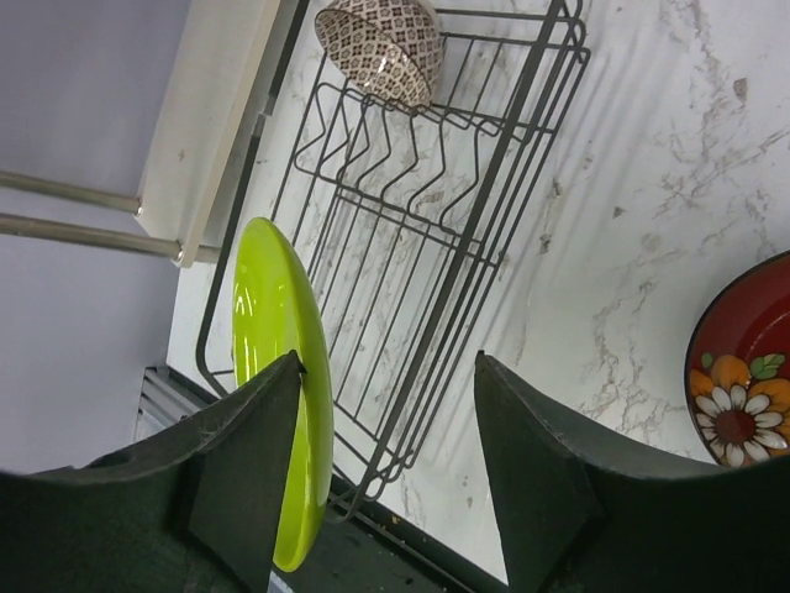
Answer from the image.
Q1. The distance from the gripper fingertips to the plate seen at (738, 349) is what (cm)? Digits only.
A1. 25.0

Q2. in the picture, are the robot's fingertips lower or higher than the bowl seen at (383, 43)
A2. lower

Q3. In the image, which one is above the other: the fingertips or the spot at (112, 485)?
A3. the fingertips

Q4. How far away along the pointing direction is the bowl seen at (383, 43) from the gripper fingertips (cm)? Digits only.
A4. 31.6

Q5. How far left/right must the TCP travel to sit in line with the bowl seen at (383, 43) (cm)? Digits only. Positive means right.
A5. -0.3

